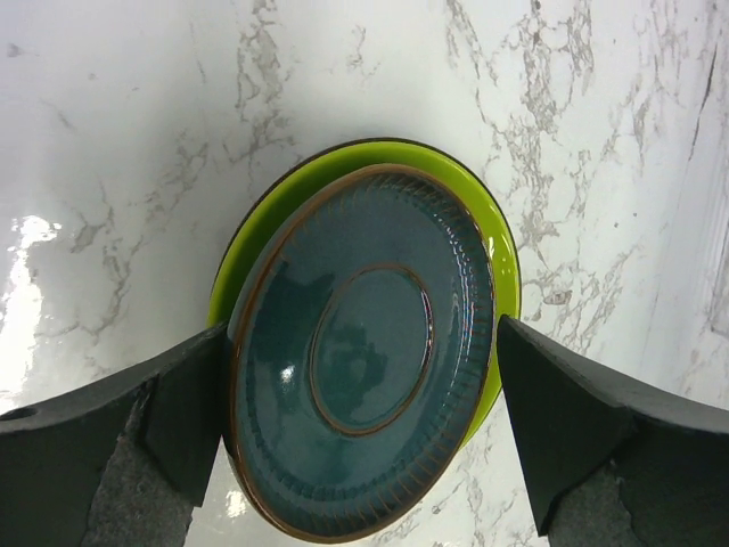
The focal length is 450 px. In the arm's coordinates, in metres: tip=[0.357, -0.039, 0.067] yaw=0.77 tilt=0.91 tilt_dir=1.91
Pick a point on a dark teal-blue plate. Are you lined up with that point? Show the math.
Dark teal-blue plate: pixel (365, 365)
Where the gripper would land, going straight down: (347, 324)
Offset right in the picture ~ 0.009 m
Offset up in the picture ~ -0.018 m
Picture right, in the arm's axes = (cos(yaw), sin(yaw)) = (cos(0.77), sin(0.77)) = (0.718, 0.696)
Picture up, in the arm's axes = (-sin(yaw), cos(yaw)) = (-0.696, 0.718)
Move = offset right * picture right + offset up * picture up = 0.009 * (0.718, 0.696) + (-0.018) * (-0.696, 0.718) = (0.019, -0.007) m
Target = tip + move = (0.357, -0.039) + (0.019, -0.007) = (0.376, -0.046) m
Distance to move = sqrt(0.019**2 + (-0.007)**2) = 0.02025 m
Lined up (within 0.02 m)? 0.02025 >= 0.02, so no
